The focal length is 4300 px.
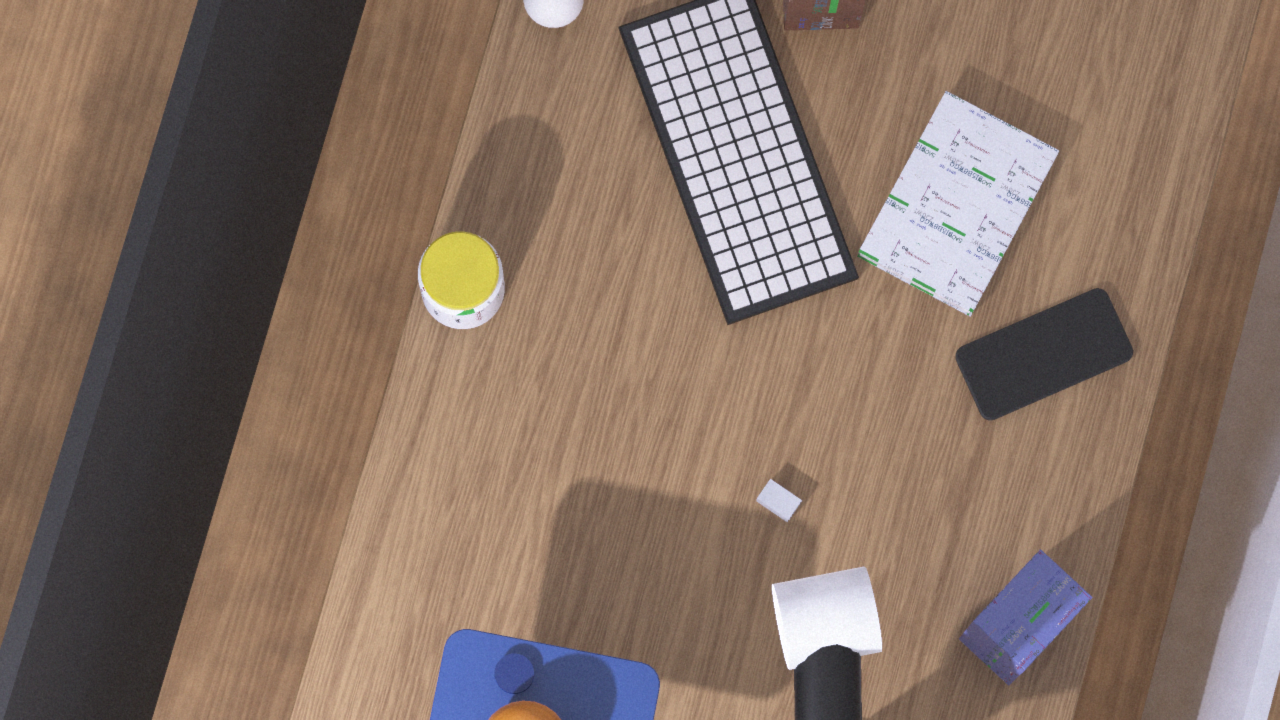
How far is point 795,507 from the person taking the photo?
3957 millimetres

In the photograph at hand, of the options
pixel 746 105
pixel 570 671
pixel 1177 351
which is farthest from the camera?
pixel 1177 351

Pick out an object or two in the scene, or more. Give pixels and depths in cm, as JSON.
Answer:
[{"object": "keyboard", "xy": [738, 155], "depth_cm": 401.4}, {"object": "book", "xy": [958, 203], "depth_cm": 400.3}]

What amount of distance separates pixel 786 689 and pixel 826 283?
379mm

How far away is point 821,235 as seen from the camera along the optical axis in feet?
13.13

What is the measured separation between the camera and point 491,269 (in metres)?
3.91

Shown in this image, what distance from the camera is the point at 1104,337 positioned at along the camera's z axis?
157.36 inches

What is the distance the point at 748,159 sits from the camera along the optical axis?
4.01 meters

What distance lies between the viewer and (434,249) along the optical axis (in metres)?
3.91

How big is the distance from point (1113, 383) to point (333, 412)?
1014 millimetres

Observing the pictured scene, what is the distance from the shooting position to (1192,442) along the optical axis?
15.275ft

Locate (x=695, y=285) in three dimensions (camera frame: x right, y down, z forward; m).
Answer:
(0.052, -0.070, 4.010)

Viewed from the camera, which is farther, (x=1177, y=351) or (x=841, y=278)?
(x=1177, y=351)

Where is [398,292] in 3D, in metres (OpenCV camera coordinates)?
(-0.263, -0.073, 4.676)

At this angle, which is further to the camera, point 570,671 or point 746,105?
point 746,105

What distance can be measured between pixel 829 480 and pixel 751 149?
318 millimetres

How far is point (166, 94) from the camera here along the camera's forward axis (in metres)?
4.71

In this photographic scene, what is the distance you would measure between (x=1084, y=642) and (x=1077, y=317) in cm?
30.3
